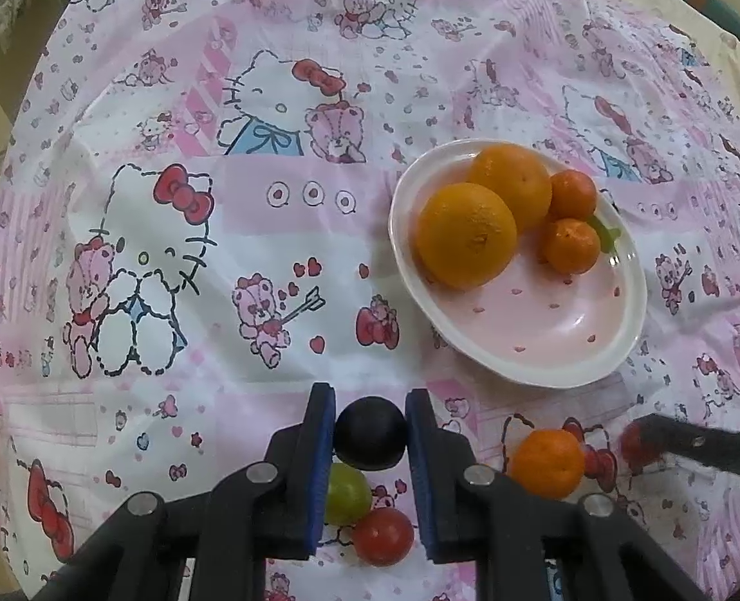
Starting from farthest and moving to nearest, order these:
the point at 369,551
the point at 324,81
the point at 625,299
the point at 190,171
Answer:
the point at 324,81 > the point at 625,299 > the point at 190,171 > the point at 369,551

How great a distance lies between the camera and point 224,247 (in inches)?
8.48

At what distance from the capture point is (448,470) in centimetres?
8.2

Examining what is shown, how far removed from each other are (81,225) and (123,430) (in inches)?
5.19

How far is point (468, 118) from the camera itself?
30.8cm

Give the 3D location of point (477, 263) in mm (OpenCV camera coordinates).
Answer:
(61, -21, 219)

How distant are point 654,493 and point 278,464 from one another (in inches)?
10.22

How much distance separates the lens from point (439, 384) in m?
0.222

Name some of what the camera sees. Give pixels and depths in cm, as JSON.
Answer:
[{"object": "dark round fruit", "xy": [370, 432], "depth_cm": 10.9}, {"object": "green fruit", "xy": [347, 492], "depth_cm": 17.0}]

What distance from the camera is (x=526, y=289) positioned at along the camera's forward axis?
0.262m

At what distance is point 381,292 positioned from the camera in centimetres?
23.4

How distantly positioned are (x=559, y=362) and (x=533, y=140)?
0.681 ft

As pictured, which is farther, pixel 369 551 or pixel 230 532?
pixel 369 551

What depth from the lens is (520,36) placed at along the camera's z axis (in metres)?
0.352

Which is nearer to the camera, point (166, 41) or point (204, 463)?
point (204, 463)

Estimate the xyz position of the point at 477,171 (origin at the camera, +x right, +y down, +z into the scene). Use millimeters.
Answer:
(72, -86, 248)

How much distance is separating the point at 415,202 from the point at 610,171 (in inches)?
8.47

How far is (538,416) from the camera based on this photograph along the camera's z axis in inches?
8.77
